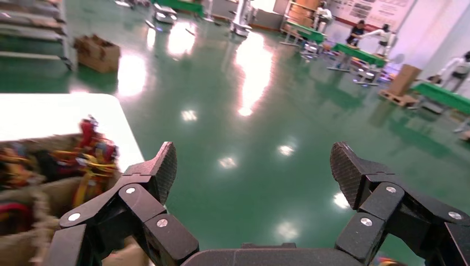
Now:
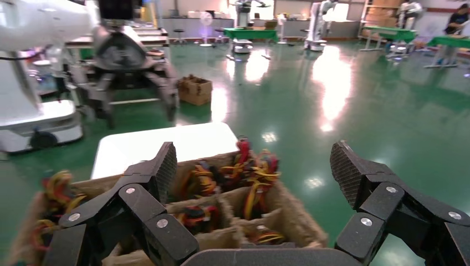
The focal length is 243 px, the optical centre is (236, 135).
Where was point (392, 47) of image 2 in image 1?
[306, 46]
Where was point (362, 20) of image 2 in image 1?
[285, 15]
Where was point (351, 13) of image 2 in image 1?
[277, 6]
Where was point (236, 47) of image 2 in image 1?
[158, 15]
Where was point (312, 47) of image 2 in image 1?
[237, 31]
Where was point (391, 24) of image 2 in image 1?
[307, 24]
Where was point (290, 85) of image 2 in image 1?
[211, 66]
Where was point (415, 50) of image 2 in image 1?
[323, 52]
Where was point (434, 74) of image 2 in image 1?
[333, 75]
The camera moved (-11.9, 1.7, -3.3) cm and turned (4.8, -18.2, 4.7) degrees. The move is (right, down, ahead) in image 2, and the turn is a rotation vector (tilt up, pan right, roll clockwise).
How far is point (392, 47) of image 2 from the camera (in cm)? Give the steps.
Match in image 1: (306, 46)
Lens distortion: small
With the camera's turn undone = (306, 46) rotated by (-4.8, 18.2, -4.7) degrees = (389, 47)
Shift in x = 389 - 392 = -3 px, too small to triangulate
Estimated depth ≈ 690.7 cm
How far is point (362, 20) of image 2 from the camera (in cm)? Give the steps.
Match in image 1: (285, 15)
Lens distortion: small
With the camera's turn undone = (285, 15) rotated by (-4.8, 18.2, -4.7) degrees = (359, 20)
Shift in x = 359 - 362 = -3 px, too small to triangulate
Estimated depth ≈ 804.1 cm
